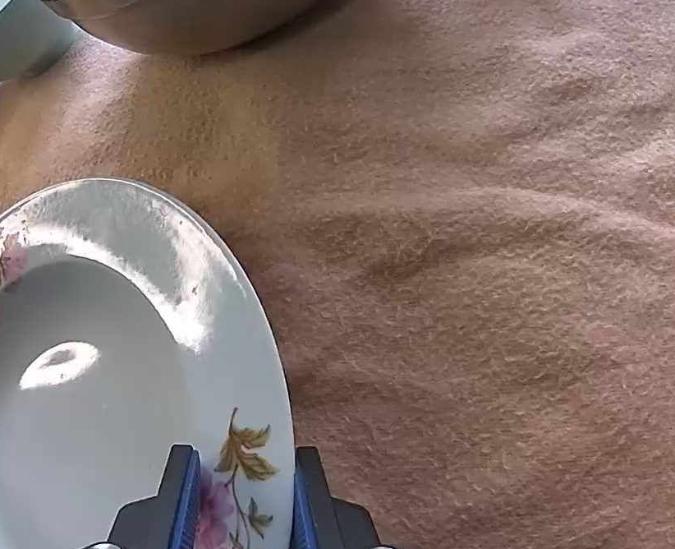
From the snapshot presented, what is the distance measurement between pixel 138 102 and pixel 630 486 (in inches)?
9.06

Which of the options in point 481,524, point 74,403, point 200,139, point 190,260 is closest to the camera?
point 481,524

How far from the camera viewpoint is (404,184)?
0.154 meters

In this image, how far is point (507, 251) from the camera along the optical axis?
0.137 metres

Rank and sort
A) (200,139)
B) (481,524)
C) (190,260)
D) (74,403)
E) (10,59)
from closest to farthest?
(481,524), (190,260), (74,403), (200,139), (10,59)

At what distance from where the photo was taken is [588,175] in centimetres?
13.9

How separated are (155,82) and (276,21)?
0.069m

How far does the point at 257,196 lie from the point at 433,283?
6.6cm

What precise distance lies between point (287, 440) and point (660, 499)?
0.099m

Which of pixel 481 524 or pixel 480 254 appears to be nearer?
pixel 481 524

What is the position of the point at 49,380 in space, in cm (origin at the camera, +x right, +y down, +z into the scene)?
(-10.5, 3.8, 16.2)

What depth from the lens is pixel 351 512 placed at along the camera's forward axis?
92mm

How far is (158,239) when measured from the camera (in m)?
0.141

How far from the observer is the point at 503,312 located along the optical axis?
0.132 m

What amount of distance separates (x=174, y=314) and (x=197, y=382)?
2.1cm

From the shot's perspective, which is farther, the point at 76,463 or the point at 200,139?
the point at 200,139

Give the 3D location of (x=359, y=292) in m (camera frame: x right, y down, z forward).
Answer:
(0.006, 0.005, 0.145)

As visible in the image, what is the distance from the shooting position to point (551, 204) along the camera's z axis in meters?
0.138

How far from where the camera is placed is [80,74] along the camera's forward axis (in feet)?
0.777

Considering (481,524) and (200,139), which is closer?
(481,524)

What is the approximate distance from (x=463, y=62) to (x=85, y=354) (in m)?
0.166

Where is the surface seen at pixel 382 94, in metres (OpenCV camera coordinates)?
(0.017, -0.062, 0.168)

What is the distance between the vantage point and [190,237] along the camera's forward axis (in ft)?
0.447
